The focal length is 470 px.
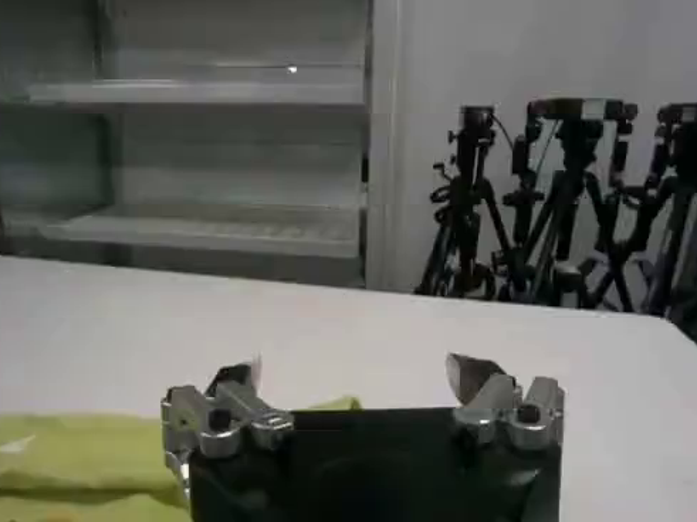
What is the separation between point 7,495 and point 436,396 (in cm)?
34.7

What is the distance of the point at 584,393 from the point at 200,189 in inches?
54.68

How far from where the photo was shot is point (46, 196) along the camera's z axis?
1338 mm

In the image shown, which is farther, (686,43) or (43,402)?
(686,43)

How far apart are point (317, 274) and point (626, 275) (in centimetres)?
96.2

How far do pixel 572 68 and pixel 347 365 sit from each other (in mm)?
1400

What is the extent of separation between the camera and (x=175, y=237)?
1.224 meters

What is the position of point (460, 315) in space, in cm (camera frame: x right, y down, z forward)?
(14.5, 7.1, 60.9)

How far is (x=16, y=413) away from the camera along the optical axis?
1.332 ft

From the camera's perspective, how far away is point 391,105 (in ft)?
4.908

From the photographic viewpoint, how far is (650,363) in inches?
19.92

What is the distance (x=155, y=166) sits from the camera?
1.584m

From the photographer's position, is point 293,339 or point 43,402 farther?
point 293,339

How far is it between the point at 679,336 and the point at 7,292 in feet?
2.935

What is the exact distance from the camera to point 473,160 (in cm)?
117.4

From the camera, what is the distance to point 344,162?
147.9 centimetres

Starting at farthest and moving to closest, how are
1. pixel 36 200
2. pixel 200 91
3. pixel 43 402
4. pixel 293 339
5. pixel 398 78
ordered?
1. pixel 398 78
2. pixel 36 200
3. pixel 200 91
4. pixel 293 339
5. pixel 43 402

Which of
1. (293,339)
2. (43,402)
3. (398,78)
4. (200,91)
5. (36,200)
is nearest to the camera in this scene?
(43,402)

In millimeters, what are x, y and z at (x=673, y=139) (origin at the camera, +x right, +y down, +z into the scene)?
(861, -321, 1240)

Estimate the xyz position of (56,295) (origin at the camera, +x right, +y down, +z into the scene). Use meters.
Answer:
(-0.411, 0.049, 0.654)

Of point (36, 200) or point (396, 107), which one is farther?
point (396, 107)

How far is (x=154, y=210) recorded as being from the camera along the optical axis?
1486mm

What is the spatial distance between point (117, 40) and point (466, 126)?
1.161 meters
